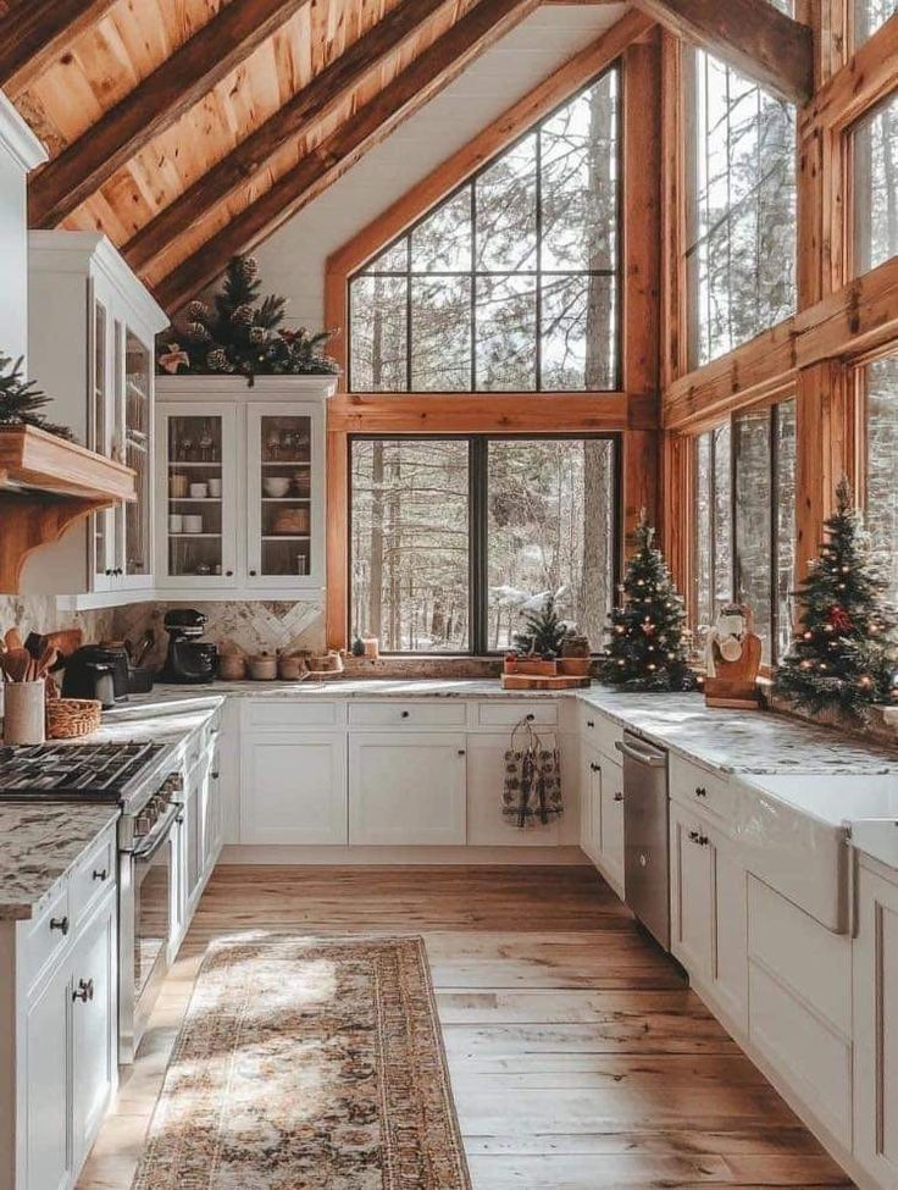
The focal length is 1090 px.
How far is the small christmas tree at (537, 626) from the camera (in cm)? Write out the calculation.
Edges: (545, 595), (545, 659)
Actual size ≈ 33.7 cm
Apparent size = 659 - 595 = 64 px
Depth = focal length · actual size / apparent size = 1090 · 33.7 / 64 = 574.0 cm
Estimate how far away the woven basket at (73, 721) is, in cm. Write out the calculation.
Edges: (45, 718), (101, 718)
Actual size ≈ 19.3 cm
Apparent size = 101 - 45 = 56 px
Depth = focal length · actual size / apparent size = 1090 · 19.3 / 56 = 375.7 cm
